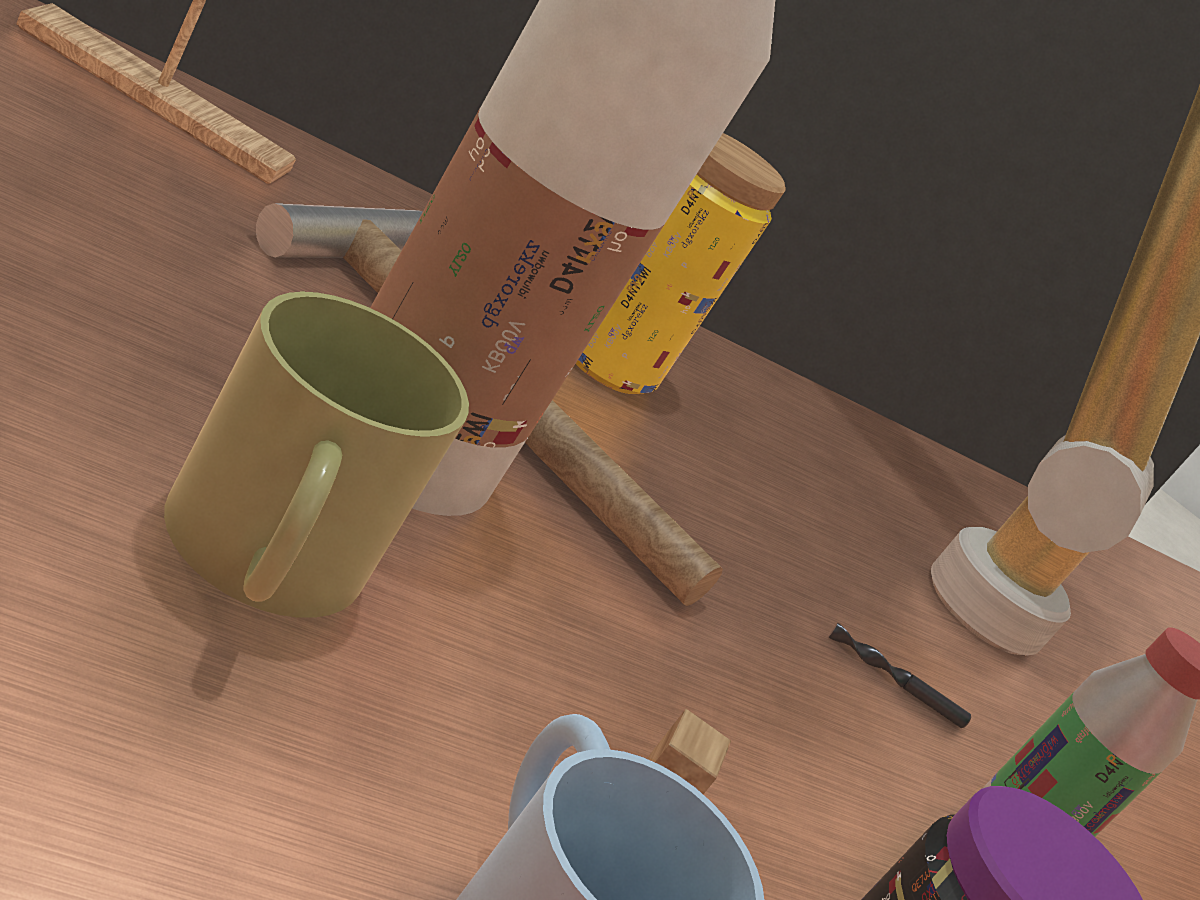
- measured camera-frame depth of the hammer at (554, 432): 71 cm.
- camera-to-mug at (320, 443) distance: 49 cm.
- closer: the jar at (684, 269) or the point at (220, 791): The point at (220, 791).
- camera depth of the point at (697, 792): 44 cm.
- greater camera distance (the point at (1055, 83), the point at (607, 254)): The point at (1055, 83).
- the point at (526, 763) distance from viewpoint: 48 cm.
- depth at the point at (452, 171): 58 cm.
